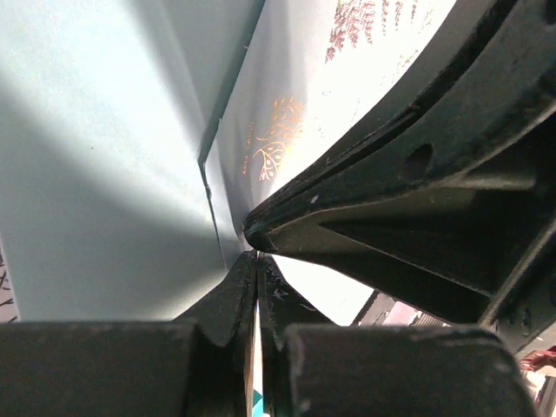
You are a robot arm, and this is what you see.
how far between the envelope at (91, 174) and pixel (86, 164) 3 millimetres
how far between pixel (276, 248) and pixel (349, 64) 83 millimetres
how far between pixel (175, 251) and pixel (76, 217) 37 millimetres
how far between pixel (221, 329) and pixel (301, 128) 93 millimetres
